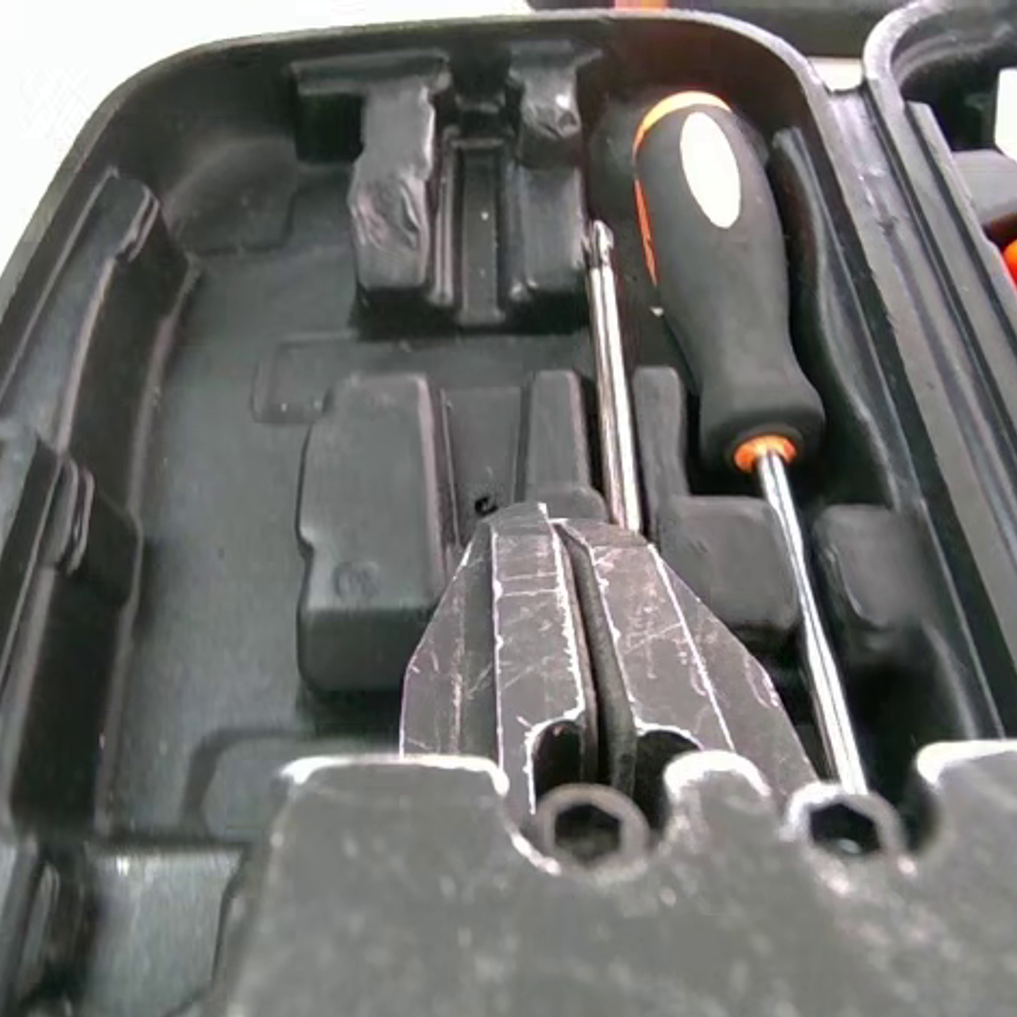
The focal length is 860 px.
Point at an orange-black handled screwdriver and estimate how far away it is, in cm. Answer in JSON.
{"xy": [730, 283], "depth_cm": 14.3}
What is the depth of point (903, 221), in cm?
14.9
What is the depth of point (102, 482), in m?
0.140
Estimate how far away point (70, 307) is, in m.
0.144
